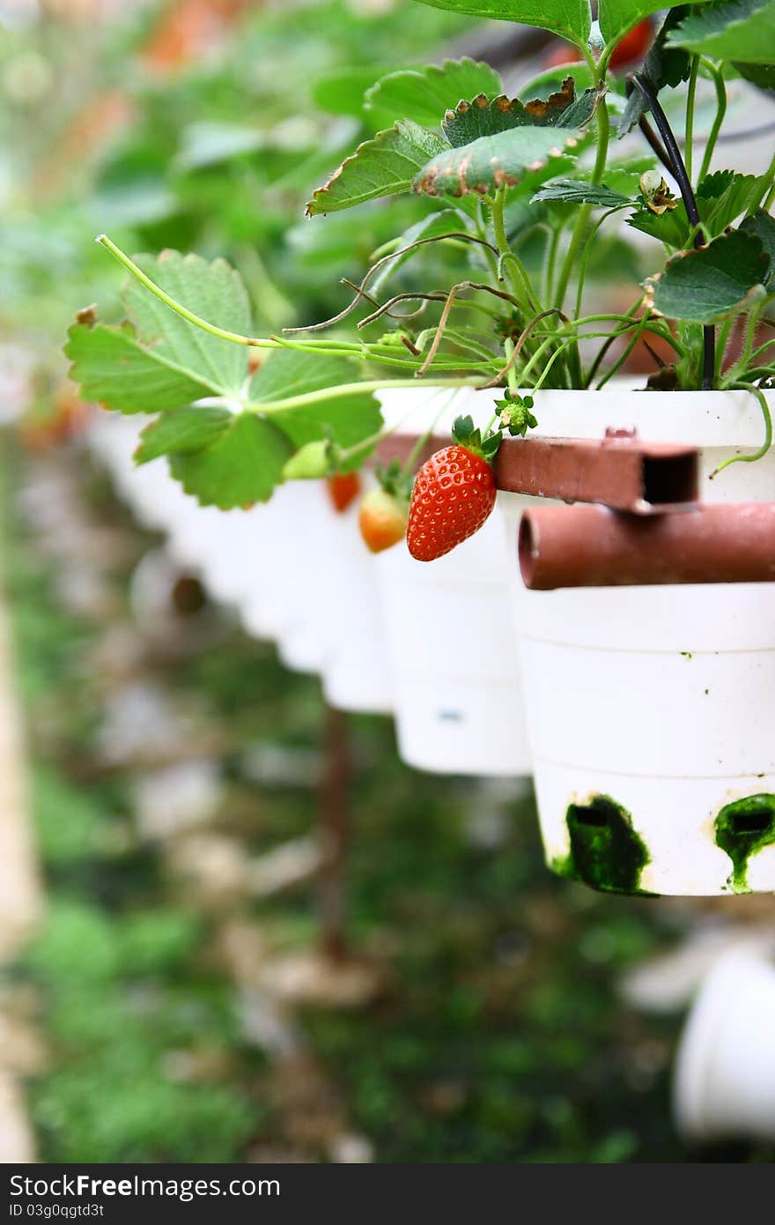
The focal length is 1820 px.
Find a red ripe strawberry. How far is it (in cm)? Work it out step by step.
Pixel: (452, 493)
Opposite edges: (421, 560), (479, 433)
Size in pixels = √((479 - 421)² + (560 - 433)²) = 140 px
Real size ≈ 4.6 cm
Depth = focal length · real size / size in pixels = 1820 · 4.6 / 140 = 59.8 cm
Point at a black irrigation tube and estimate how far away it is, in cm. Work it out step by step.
Pixel: (690, 211)
Opposite edges: (639, 76), (711, 389)
Size in pixels = √((711 - 639)² + (389 - 76)²) = 321 px
Real size ≈ 10.5 cm
Depth = focal length · real size / size in pixels = 1820 · 10.5 / 321 = 59.5 cm
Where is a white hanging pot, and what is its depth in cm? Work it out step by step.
Pixel: (454, 630)
Opposite edges: (429, 391), (465, 773)
Size in pixels = √((465 - 429)² + (773 - 391)²) = 384 px
Real size ≈ 16.9 cm
Depth = focal length · real size / size in pixels = 1820 · 16.9 / 384 = 80.1 cm
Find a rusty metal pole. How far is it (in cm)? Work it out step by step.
Pixel: (333, 833)
Opposite edges: (331, 961), (335, 710)
Size in pixels = √((335 - 331)² + (961 - 710)²) = 251 px
Real size ≈ 21.0 cm
Depth = focal length · real size / size in pixels = 1820 · 21.0 / 251 = 152.3 cm
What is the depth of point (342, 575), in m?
0.991
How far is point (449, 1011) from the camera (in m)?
1.448
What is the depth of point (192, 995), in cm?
150.8
